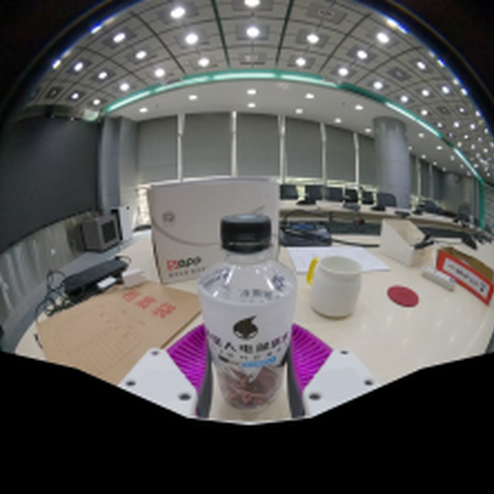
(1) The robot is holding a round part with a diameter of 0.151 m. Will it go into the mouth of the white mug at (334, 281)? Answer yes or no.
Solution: no
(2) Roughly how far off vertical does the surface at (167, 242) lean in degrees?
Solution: 1°
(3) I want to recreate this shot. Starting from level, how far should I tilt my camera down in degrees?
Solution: 18°
